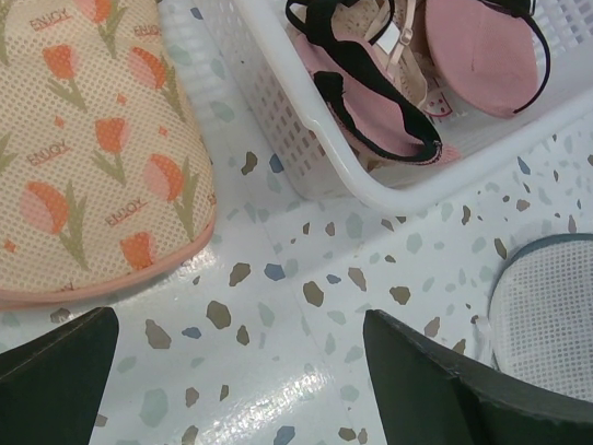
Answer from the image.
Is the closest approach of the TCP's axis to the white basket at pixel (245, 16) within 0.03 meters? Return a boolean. false
